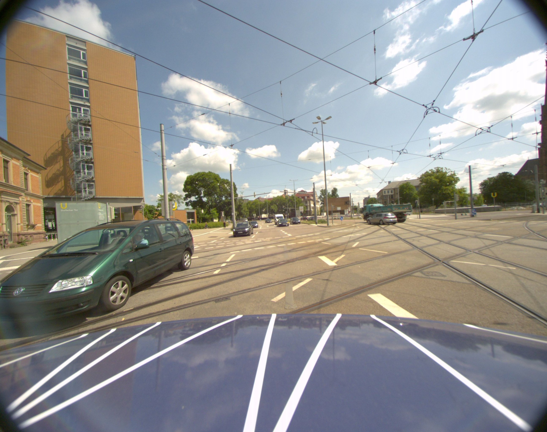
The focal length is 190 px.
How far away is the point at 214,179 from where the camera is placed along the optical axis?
67.2 meters

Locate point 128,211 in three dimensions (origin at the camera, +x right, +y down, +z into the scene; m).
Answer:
(-32.75, -1.53, 43.18)

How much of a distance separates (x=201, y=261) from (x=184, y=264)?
6.40 feet

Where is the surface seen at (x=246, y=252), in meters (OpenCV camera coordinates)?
(-1.49, 1.79, 10.12)

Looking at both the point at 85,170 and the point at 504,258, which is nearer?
the point at 504,258

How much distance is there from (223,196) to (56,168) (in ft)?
125

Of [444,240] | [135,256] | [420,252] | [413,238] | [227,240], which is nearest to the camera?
[135,256]

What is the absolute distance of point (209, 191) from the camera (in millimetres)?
69166

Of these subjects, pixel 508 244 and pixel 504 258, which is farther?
pixel 508 244

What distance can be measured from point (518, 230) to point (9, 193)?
45238 millimetres

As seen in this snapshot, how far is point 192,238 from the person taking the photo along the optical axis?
888 inches

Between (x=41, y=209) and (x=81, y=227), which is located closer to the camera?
(x=81, y=227)

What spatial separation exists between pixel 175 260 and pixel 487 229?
23.0 metres

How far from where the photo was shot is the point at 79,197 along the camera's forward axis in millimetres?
36018

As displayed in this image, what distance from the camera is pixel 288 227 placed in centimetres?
3570

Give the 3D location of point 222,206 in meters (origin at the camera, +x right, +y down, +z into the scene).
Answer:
(-18.14, -4.01, 67.16)

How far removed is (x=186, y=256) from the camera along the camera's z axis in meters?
6.49

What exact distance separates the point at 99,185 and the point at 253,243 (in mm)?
41306

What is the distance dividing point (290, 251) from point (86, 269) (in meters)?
7.78

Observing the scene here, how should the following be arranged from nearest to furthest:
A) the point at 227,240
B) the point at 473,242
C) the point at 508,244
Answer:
the point at 508,244, the point at 473,242, the point at 227,240

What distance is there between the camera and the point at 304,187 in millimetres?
29024

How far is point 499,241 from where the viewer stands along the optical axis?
9694 mm

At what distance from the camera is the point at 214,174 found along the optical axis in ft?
227
